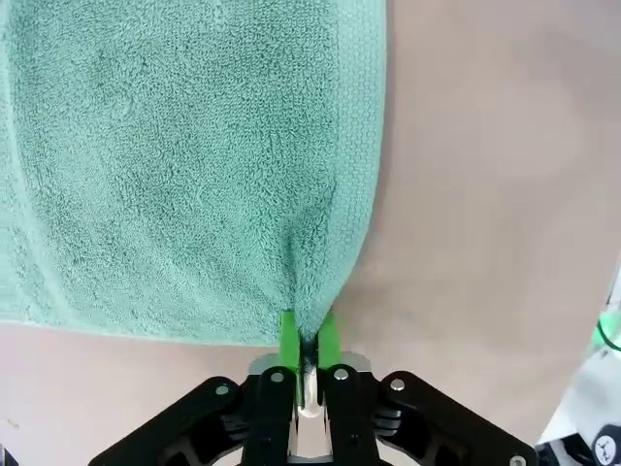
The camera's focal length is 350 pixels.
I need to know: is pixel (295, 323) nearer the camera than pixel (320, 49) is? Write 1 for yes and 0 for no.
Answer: 0
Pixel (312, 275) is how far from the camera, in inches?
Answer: 5.4 inches.
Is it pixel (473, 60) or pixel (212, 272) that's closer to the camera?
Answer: Pixel (473, 60).
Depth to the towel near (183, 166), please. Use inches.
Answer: 5.1 inches.
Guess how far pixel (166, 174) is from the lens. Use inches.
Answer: 5.1 inches.
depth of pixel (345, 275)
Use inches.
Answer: 5.4 inches.
